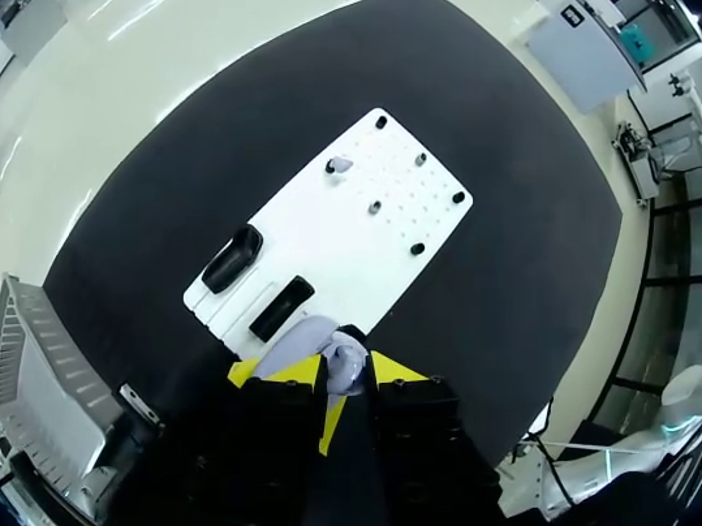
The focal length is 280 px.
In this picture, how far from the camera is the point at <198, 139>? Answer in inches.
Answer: That's 9.8 inches.
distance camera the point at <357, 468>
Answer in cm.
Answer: It's about 24.6 centimetres away.
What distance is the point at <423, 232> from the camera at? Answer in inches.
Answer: That's 11.0 inches.
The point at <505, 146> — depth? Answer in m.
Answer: Approximately 0.318 metres.
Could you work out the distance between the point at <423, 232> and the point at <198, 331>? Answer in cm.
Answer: About 24.9 centimetres apart.
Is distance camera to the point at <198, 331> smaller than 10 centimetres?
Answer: no
